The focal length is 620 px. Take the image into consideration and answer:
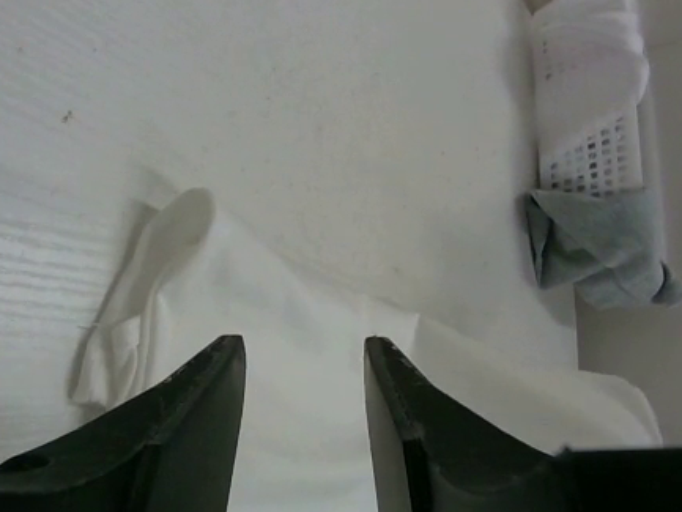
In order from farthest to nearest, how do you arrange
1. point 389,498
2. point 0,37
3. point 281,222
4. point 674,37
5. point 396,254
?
point 674,37 > point 396,254 > point 281,222 > point 0,37 > point 389,498

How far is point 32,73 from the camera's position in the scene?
18.7 cm

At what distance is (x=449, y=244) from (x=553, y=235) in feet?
0.713

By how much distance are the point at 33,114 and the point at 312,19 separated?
18.1 cm

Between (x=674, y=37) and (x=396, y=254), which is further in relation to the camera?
(x=674, y=37)

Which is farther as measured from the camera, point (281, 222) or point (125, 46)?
point (281, 222)

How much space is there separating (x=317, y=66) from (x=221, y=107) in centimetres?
8.6

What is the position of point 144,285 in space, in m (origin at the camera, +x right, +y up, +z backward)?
(-0.069, -0.011, -0.213)

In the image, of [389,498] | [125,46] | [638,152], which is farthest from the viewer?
[638,152]

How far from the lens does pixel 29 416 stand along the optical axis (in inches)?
6.82

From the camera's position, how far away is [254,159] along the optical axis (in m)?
0.274

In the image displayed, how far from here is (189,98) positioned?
244mm

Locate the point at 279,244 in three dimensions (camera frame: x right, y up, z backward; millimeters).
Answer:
(-28, 5, -281)

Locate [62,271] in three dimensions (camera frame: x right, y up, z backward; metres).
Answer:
(-0.087, -0.005, -0.188)

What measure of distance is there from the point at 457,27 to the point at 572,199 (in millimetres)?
192

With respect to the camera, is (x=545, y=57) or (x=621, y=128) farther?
(x=545, y=57)

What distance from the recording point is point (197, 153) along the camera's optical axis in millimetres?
244

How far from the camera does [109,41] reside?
21.4 centimetres

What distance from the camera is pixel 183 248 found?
218mm

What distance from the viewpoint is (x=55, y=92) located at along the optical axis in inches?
7.62

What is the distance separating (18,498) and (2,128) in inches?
6.46

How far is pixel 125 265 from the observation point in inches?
8.20

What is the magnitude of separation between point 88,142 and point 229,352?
0.358 feet
